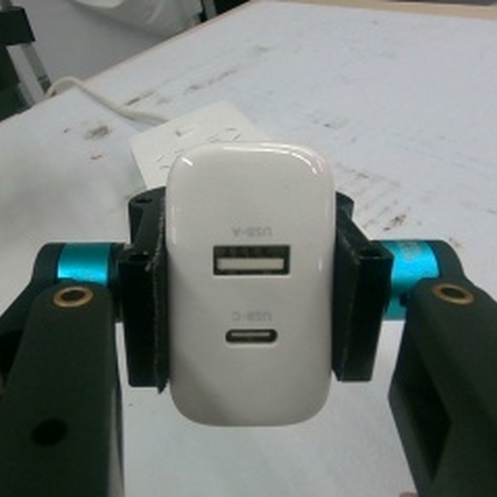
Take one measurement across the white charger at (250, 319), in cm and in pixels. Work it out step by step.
Physical size: about 5.9 cm
Edges: (250, 143), (250, 425)
Size in pixels = 425 - 143 = 282 px
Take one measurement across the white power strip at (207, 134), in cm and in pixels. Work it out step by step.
Physical size: about 8.3 cm
Edges: (139, 165), (245, 118)
Size in pixels = sqrt((245 - 139)^2 + (165 - 118)^2) = 116 px
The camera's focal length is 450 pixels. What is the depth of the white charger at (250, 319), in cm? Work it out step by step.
Depth = focal length * physical size / size in pixels = 450 * 5.9 / 282 = 9.4 cm
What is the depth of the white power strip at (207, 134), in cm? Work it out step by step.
Depth = focal length * physical size / size in pixels = 450 * 8.3 / 116 = 32.2 cm
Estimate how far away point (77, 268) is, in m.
0.09
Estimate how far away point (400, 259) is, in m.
0.09
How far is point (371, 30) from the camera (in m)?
0.46
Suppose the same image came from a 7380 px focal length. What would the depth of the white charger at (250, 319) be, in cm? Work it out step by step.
Depth = focal length * physical size / size in pixels = 7380 * 5.9 / 282 = 154.4 cm
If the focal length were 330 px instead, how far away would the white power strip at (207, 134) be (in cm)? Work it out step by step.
Depth = focal length * physical size / size in pixels = 330 * 8.3 / 116 = 23.6 cm
